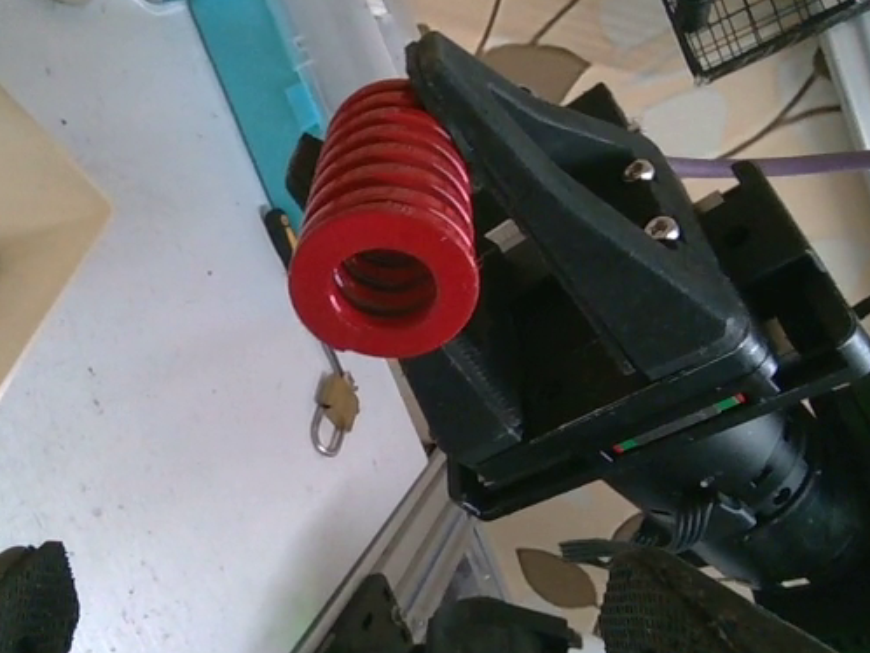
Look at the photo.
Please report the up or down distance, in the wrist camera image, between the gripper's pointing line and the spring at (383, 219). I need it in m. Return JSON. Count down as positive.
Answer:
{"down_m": -0.047}
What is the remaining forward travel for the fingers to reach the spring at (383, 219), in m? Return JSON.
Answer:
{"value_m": 0.022}
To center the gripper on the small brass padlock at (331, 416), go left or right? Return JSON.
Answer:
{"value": "left"}
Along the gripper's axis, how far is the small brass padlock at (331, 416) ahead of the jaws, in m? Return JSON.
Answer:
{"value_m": 0.378}
